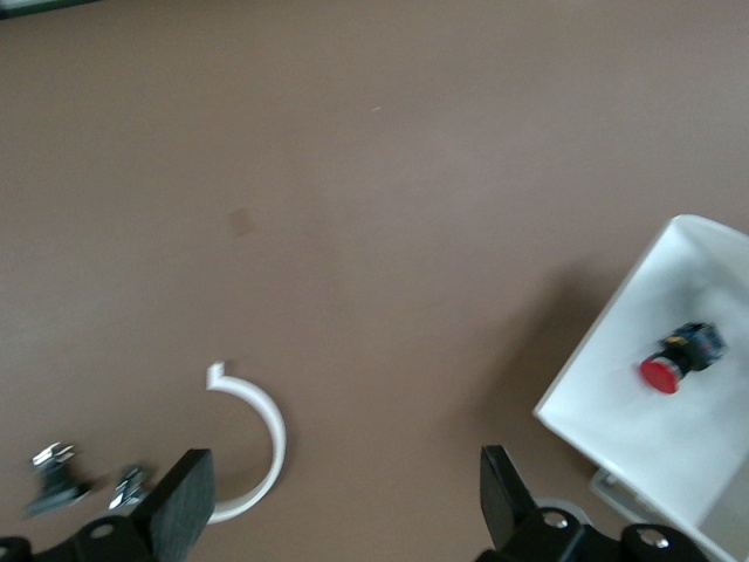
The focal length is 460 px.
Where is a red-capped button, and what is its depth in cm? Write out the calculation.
Position in the image: (659, 371)
Opposite edges: (647, 359), (676, 389)
Apparent size = sqrt((676 - 647)^2 + (389 - 359)^2) = 42 px
Actual size: about 4.1 cm
Distance from the camera = focal length * actual size / apparent size = 460 * 4.1 / 42 = 44.9 cm
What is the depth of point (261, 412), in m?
0.538
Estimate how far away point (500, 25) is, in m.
0.579
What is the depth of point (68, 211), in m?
0.504
